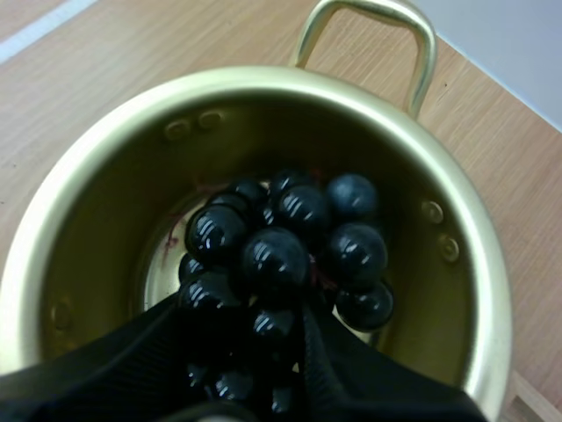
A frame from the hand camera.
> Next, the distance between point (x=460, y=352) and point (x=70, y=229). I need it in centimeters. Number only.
13.9
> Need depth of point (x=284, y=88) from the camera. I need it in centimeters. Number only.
12.7
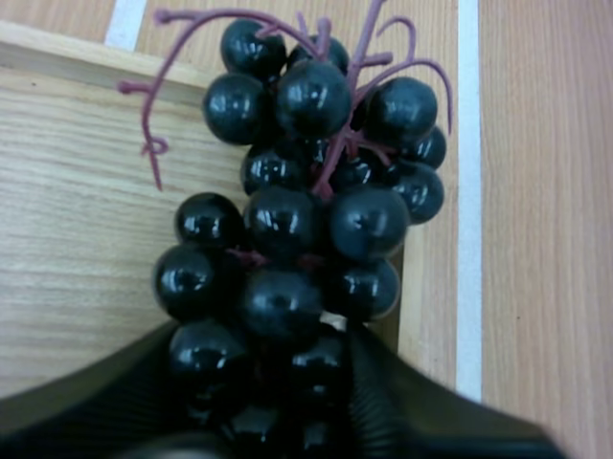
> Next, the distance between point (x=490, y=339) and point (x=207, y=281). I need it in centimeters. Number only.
12.8
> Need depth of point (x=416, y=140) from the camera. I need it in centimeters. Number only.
11.1
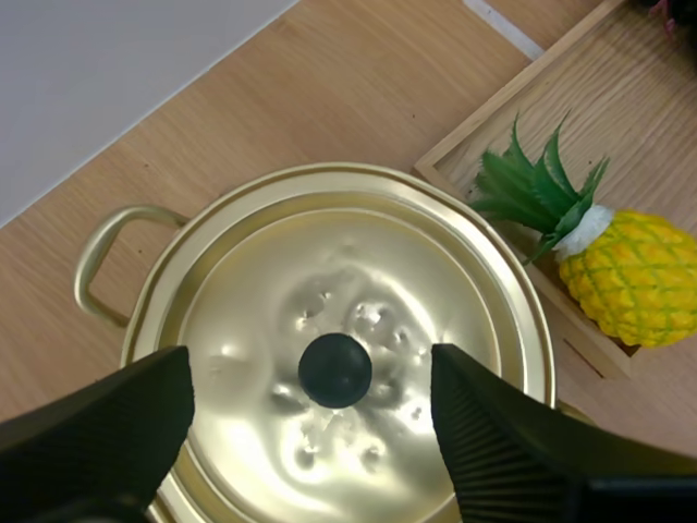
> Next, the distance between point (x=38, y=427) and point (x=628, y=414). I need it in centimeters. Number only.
27.0
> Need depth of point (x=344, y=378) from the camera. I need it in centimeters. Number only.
15.4
